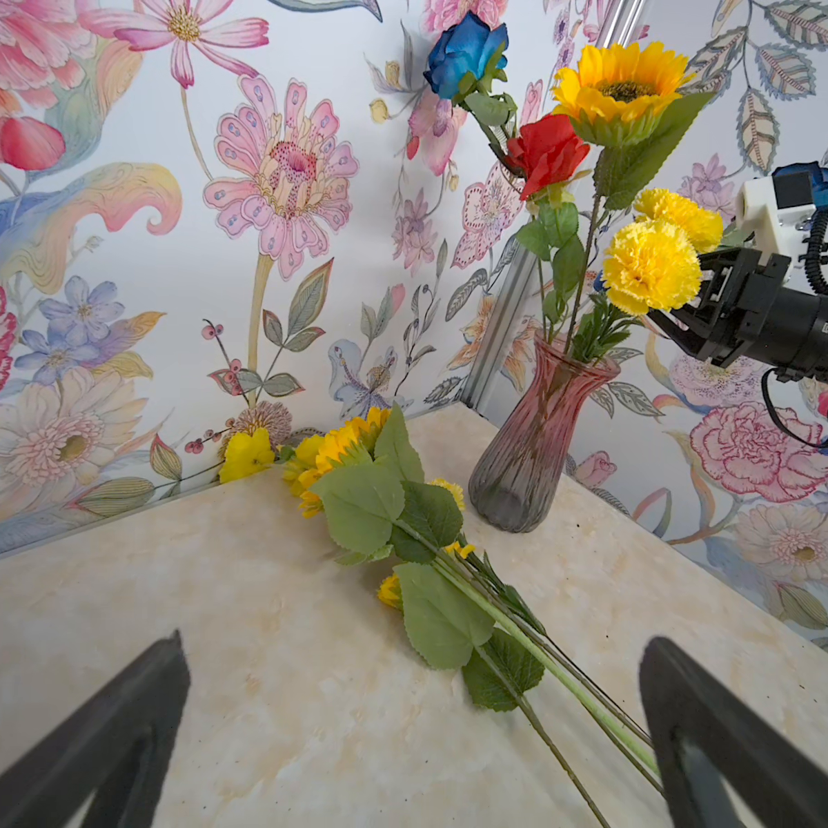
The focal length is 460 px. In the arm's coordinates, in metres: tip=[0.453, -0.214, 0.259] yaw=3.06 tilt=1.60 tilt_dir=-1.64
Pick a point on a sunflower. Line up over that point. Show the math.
Sunflower: pixel (621, 83)
Going straight down, the gripper lands: below the image
Gap right in the image ≈ 0.096 m
Gap up in the image ≈ 0.317 m
Image right, in the arm's axes = (cos(yaw), sin(yaw)) = (cos(3.06), sin(3.06)) = (-0.997, 0.082)
Image up, in the arm's axes = (-sin(yaw), cos(yaw)) = (-0.082, -0.997)
Move = gap right * image right + gap up * image up = 0.096 * (-0.997, 0.082) + 0.317 * (-0.082, -0.997) = (-0.122, -0.308) m
Target = tip + move = (0.453, -0.214) + (-0.122, -0.308) = (0.331, -0.522) m
Length of the move = sqrt((-0.122)^2 + (-0.308)^2) = 0.331 m
Lined up before moving (within 0.02 m)? 0.331 >= 0.02, so no
